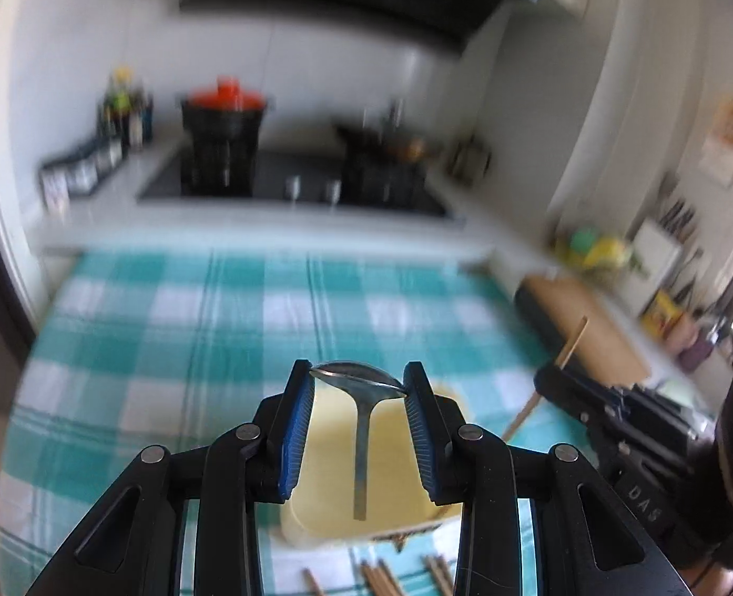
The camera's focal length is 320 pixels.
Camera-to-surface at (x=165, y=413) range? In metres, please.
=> 0.307
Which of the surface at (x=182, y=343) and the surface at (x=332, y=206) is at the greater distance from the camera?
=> surface at (x=332, y=206)
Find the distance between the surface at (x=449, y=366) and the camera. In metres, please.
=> 0.488
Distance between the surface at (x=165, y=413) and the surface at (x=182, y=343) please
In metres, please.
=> 0.110
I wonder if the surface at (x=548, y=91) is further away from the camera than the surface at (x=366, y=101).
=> No.
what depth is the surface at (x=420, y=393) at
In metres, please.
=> 0.101
